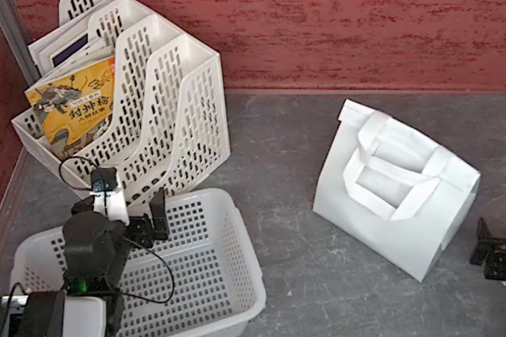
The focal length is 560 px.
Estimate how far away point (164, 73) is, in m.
0.954
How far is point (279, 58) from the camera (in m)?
1.207
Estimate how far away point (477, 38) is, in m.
1.154
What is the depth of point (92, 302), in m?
0.680
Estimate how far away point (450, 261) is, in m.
0.977
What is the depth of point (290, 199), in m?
1.058
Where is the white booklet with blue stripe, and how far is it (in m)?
(61, 56), 0.951 m
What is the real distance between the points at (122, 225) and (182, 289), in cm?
17.9
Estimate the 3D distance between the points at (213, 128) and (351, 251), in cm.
33.3
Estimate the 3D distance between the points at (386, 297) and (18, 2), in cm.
88.6
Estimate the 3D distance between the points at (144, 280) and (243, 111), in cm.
42.5
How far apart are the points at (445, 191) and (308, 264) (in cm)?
28.2
